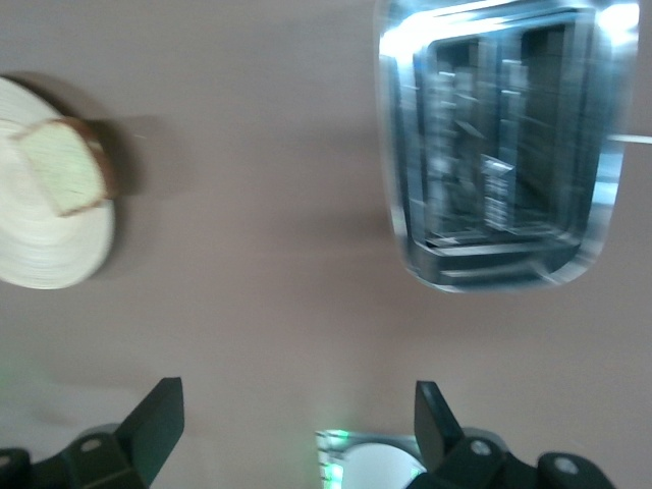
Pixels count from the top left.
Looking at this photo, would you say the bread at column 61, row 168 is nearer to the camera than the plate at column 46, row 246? yes
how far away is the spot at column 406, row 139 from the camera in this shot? The spot at column 406, row 139 is at a depth of 28.5 cm.
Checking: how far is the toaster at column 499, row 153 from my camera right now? In camera coordinates, the toaster at column 499, row 153 has a depth of 28.1 cm.
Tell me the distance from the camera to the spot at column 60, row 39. The camera is separated from the spot at column 60, row 39 by 47.7 cm.
